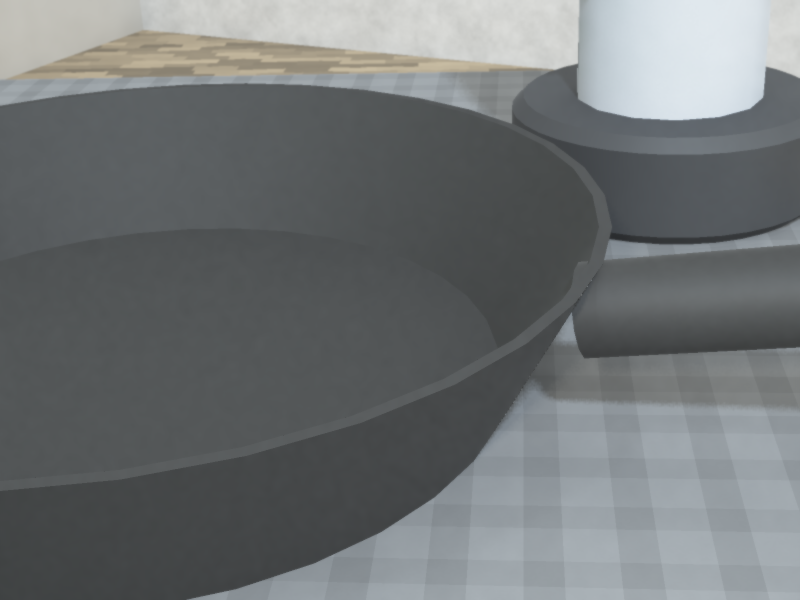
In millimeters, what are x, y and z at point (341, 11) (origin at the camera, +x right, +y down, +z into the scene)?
(-163, -802, 3510)

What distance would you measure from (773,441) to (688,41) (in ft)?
0.482

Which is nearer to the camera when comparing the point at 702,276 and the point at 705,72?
the point at 702,276

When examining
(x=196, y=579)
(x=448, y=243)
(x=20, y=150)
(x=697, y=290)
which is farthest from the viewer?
(x=20, y=150)

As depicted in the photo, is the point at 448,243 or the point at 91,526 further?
the point at 448,243

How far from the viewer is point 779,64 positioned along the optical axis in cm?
299.1

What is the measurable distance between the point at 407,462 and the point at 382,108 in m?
0.180

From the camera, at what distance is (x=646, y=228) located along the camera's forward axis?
392 millimetres

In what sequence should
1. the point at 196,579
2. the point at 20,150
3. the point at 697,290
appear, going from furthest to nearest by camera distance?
the point at 20,150 > the point at 697,290 > the point at 196,579

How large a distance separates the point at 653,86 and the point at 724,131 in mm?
27

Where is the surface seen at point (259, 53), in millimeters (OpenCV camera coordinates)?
(-395, -693, 3550)

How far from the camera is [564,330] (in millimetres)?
346

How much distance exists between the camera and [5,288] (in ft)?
1.237

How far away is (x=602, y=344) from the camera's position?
10.73 inches

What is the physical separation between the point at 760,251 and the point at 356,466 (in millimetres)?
98

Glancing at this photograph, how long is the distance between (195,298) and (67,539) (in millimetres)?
151

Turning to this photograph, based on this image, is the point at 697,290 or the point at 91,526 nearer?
the point at 91,526

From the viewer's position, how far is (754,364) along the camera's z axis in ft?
1.064

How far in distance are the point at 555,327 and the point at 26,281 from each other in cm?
19.0

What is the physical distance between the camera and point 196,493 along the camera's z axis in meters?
0.216

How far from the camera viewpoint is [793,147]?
1.274 feet

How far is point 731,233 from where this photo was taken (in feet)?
1.284

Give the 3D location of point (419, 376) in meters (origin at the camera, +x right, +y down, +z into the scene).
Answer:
(0.005, 0.019, 0.317)
